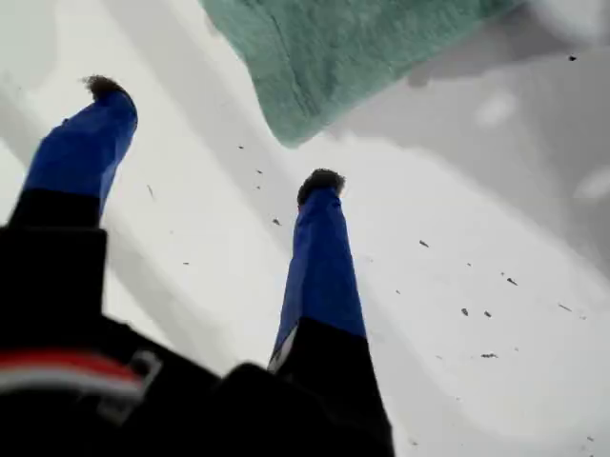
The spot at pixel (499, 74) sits 5.7 in from the camera.
